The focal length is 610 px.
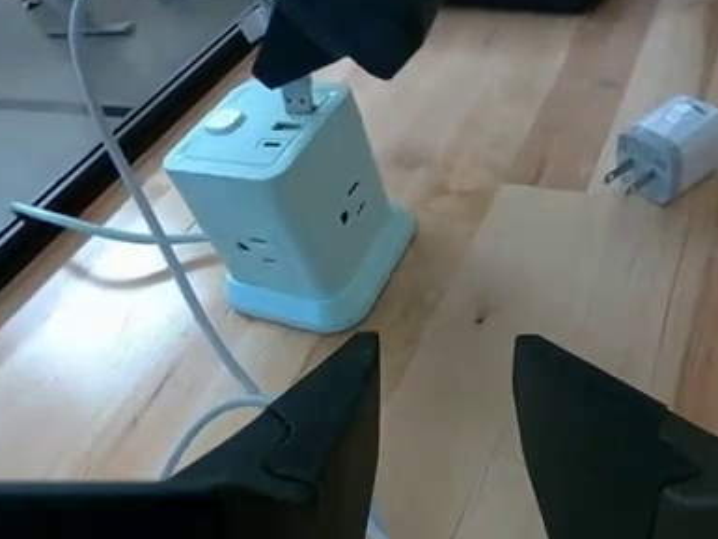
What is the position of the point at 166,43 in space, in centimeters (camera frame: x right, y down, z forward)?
(-98.5, -116.3, 313.6)

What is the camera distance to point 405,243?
0.994ft

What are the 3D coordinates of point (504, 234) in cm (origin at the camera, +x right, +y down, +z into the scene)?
(7.2, -1.7, 29.3)

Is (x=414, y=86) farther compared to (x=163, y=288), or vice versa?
(x=414, y=86)

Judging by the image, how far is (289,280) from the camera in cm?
28.0

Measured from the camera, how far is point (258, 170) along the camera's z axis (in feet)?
0.777

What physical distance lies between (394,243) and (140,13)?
3819 mm

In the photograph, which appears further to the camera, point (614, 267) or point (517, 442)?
point (614, 267)

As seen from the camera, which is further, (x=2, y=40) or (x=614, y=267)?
(x=2, y=40)

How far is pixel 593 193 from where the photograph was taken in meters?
0.294

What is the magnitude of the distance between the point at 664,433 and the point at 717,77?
333 mm

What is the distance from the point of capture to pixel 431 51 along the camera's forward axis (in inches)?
17.22

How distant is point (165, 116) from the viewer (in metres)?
0.465

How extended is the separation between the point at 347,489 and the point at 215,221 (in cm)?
21.0

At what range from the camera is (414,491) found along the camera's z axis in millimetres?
221

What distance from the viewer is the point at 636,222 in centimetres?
27.4

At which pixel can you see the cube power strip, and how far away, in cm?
[291, 198], 24.6 cm
